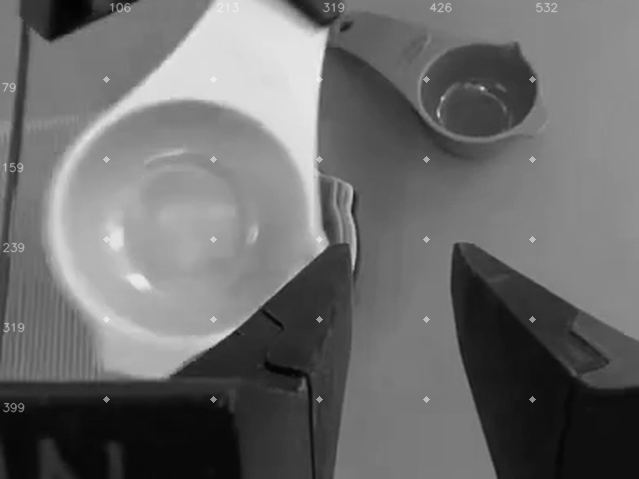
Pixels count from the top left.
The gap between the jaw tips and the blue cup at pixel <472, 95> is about 19.0 centimetres.
